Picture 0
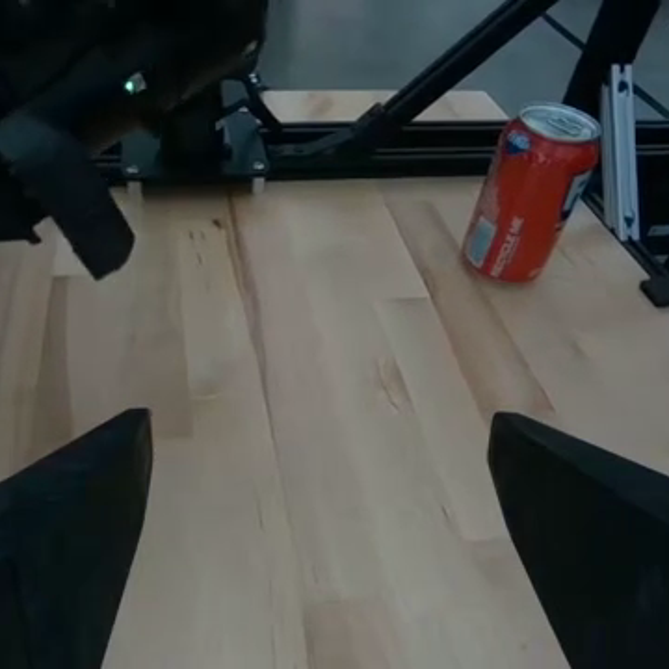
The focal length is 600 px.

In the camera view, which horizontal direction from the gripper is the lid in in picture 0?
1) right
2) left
1)
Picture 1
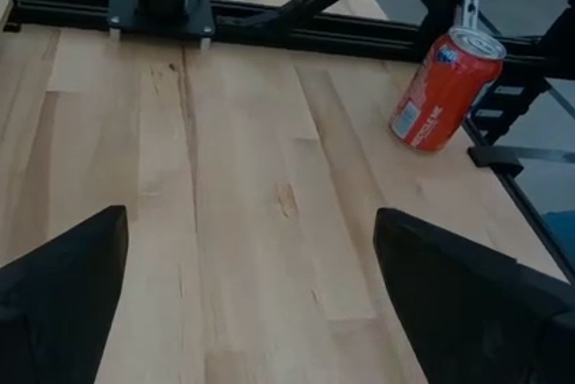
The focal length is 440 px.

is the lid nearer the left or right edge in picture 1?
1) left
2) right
2)
